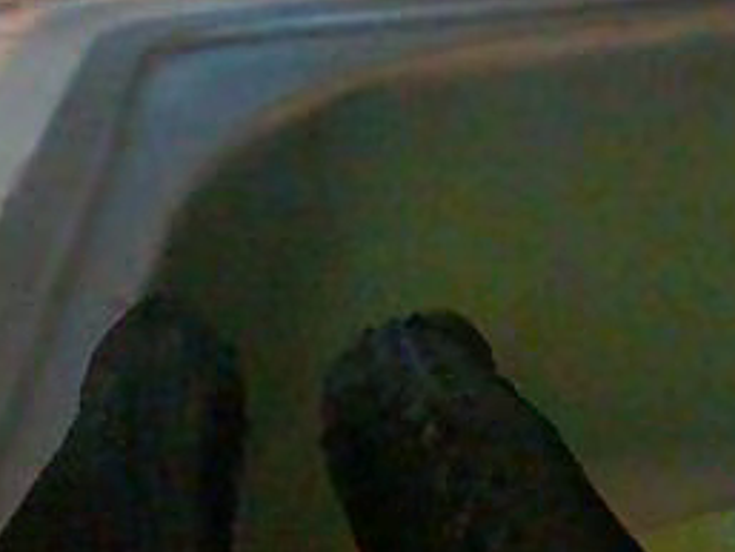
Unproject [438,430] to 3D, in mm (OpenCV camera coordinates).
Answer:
(5, 11, 80)

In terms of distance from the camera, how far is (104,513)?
0.228 ft

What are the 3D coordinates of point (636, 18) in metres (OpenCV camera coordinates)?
(0.072, -0.070, 0.324)

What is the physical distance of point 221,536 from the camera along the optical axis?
7.3 centimetres

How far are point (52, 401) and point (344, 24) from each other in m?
0.183

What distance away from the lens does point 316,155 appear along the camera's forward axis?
29.2 cm

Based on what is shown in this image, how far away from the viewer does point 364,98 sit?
11.94 inches

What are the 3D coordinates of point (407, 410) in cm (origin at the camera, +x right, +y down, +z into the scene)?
(0.3, 1.0, 8.4)

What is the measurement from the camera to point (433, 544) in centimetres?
7.4

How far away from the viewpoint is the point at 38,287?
0.210 metres

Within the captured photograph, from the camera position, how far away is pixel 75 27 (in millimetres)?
352

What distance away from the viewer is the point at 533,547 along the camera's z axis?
0.227 ft

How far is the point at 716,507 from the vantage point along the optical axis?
365mm

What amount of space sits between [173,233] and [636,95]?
14.7cm
